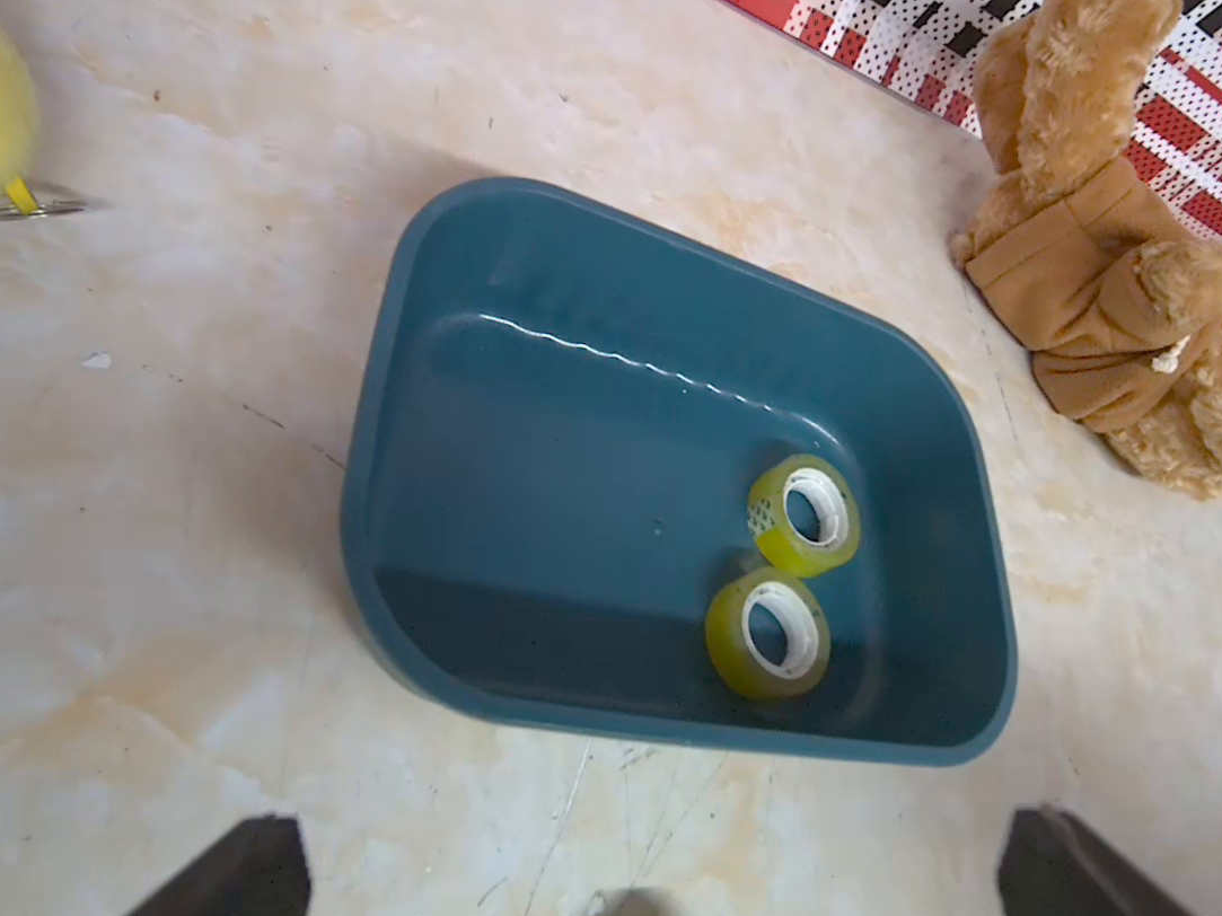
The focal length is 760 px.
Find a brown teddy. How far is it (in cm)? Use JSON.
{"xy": [1162, 344], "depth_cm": 41.7}
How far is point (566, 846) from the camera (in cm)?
24.6
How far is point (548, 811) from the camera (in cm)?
24.7
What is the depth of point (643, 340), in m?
0.322
